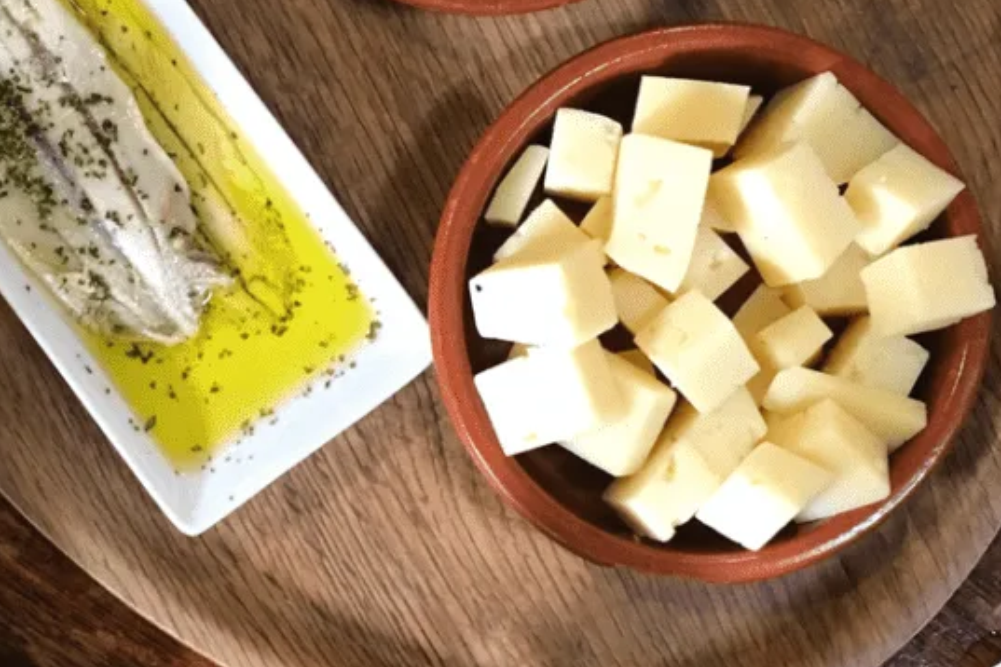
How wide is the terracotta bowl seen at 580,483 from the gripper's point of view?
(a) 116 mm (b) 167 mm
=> a
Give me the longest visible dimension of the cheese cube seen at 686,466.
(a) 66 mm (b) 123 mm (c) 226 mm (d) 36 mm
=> d
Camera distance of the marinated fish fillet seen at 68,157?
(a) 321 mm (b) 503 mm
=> b
